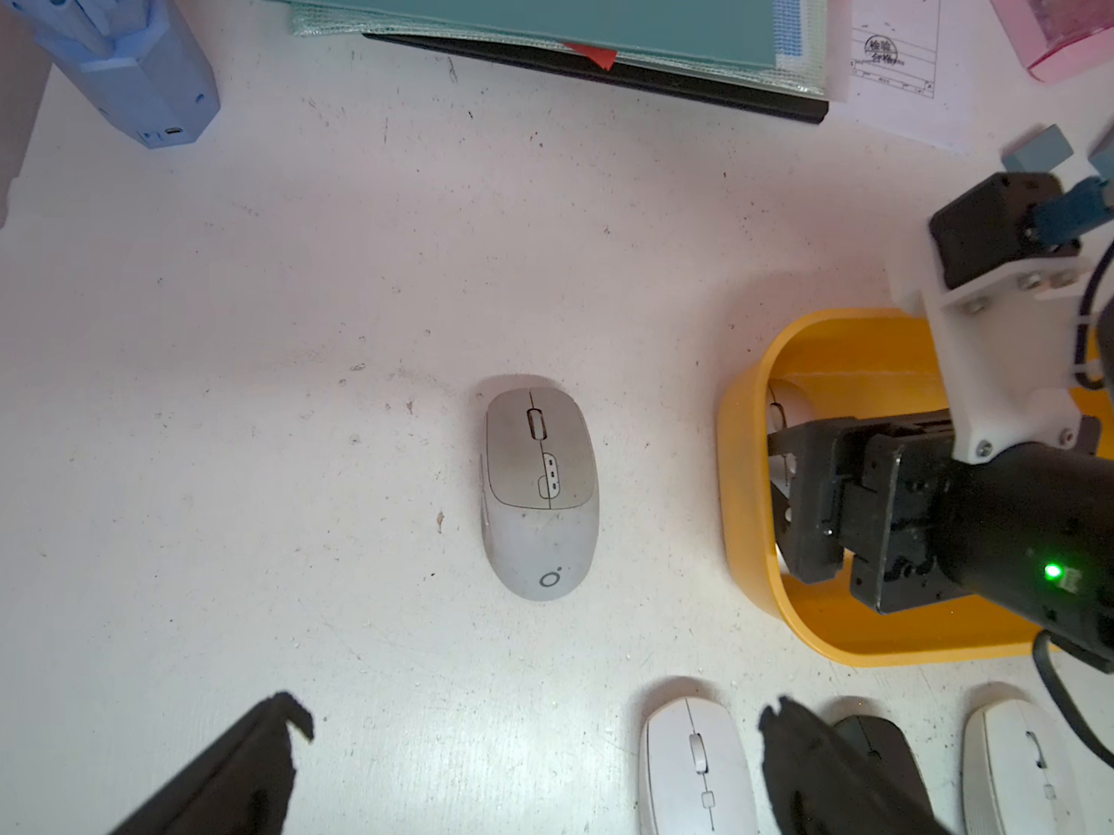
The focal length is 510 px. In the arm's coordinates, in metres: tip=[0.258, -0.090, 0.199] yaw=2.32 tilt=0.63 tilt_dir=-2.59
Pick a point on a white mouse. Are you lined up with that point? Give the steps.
White mouse: pixel (537, 463)
Spot straight below the gripper: (476, 596)
Error right in the image ≈ 0.029 m
Error up in the image ≈ 0.066 m
Image right, in the arm's axes = (cos(yaw), sin(yaw)) = (cos(2.32), sin(2.32)) = (-0.681, 0.732)
Image up, in the arm's axes = (-sin(yaw), cos(yaw)) = (-0.732, -0.681)
Move = error right · image right + error up · image up = 0.029 · (-0.681, 0.732) + 0.066 · (-0.732, -0.681) = (-0.068, -0.024) m
New position = tip + move = (0.258, -0.090) + (-0.068, -0.024) = (0.190, -0.114) m
Length of the move = √((-0.068)² + (-0.024)²) = 0.072 m
Lined up (within 0.02 m)? 0.072 ≥ 0.02, so no
